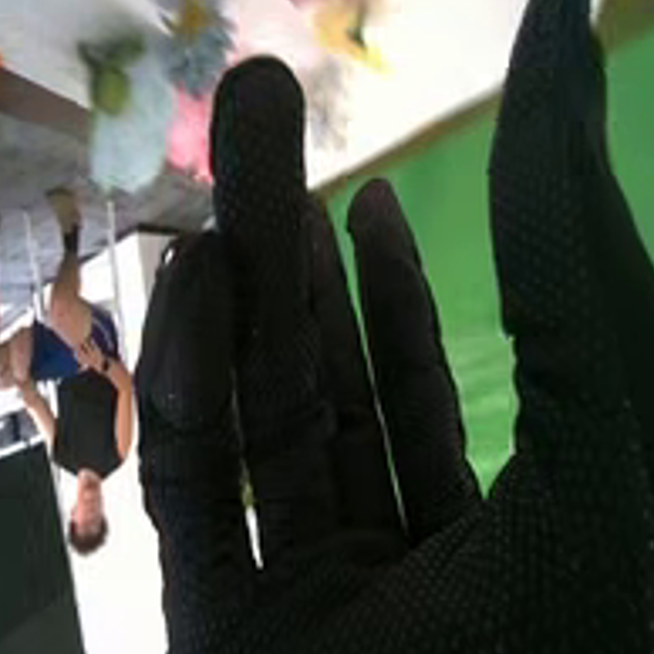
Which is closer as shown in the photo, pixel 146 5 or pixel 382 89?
pixel 146 5

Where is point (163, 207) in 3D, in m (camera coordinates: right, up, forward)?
(-1.163, 0.481, 2.795)

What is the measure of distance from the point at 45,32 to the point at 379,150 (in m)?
0.29

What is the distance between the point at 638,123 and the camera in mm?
384

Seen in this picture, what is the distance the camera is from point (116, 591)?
2.98 meters

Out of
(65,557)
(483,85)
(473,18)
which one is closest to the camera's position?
(473,18)

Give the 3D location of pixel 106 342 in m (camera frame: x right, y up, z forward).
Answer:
(-1.397, -0.055, 2.496)

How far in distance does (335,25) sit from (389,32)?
0.05 meters

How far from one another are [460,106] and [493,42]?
85 millimetres

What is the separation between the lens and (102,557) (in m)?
3.00

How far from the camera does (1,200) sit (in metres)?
2.13

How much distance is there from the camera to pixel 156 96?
0.581 ft

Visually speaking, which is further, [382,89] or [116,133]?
[382,89]

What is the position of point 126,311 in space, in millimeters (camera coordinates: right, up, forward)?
(-1468, 62, 2883)

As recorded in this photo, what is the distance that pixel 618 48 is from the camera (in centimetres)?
37.9

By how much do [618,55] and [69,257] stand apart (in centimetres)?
253.9

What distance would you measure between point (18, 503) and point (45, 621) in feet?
0.38

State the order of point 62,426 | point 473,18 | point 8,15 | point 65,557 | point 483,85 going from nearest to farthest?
point 8,15 < point 473,18 < point 483,85 < point 65,557 < point 62,426

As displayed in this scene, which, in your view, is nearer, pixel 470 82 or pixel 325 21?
pixel 325 21

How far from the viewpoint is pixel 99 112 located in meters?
0.18

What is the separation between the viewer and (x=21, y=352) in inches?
92.90

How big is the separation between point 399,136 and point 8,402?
188.37 inches

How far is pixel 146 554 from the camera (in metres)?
2.90
